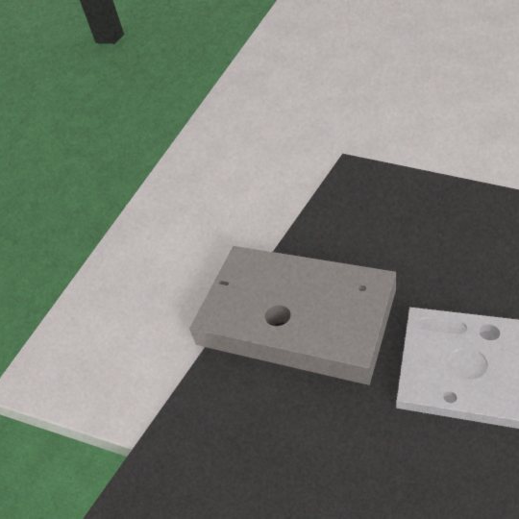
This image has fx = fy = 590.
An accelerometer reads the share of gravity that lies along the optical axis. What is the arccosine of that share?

approximately 44 degrees

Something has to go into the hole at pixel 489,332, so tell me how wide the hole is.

approximately 0.7 in

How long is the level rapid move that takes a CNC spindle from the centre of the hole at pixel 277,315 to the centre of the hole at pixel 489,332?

approximately 8.0 in

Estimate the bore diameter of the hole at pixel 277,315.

approximately 1.0 in

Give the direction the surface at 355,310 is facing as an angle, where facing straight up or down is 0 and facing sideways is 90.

approximately 0 degrees

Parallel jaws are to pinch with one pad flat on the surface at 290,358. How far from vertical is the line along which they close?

approximately 90 degrees

